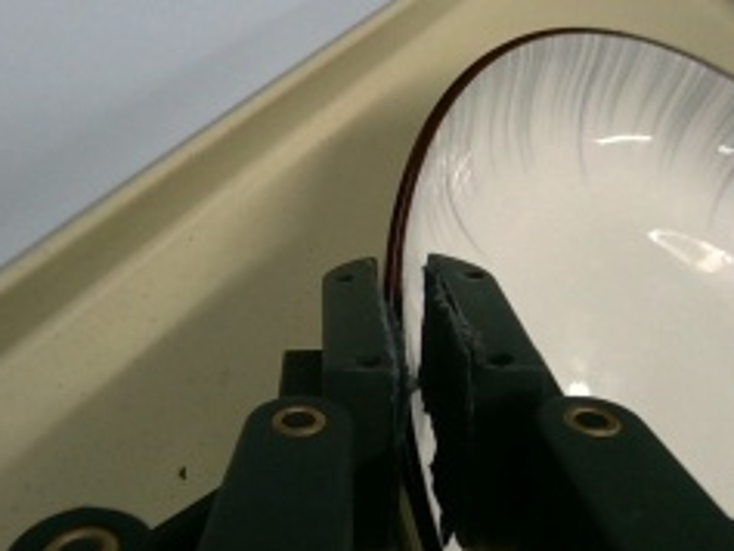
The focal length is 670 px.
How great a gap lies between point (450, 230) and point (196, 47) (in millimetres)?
78

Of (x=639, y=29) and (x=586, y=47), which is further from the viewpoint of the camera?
(x=639, y=29)

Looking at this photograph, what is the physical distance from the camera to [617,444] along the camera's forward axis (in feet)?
0.22

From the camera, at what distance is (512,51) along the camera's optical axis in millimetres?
151

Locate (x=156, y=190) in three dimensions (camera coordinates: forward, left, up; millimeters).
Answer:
(128, 41, 16)

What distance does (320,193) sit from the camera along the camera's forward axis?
6.05 inches

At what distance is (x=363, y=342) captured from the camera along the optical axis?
84mm

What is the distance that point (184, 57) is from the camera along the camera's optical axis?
0.16 m

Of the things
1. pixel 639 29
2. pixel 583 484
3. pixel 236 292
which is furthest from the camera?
pixel 639 29

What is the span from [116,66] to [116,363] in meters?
0.07

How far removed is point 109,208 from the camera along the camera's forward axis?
4.77 inches

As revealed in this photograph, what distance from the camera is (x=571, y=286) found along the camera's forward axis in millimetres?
168

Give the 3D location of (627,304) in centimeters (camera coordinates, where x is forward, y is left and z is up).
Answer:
(17.3, -6.6, -0.8)

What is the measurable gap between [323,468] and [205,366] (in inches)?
2.71

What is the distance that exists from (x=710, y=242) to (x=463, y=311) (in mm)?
133

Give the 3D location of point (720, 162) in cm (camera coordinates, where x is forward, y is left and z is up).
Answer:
(19.0, -9.8, 3.2)

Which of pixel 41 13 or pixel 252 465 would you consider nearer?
pixel 252 465

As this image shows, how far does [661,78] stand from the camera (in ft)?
0.59

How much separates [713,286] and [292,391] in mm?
149

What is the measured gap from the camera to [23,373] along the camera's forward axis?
0.367ft

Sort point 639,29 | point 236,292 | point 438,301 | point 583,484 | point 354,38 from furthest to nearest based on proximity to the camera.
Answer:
1. point 639,29
2. point 354,38
3. point 236,292
4. point 438,301
5. point 583,484

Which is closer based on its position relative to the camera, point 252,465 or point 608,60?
point 252,465

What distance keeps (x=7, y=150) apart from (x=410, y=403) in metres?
0.10
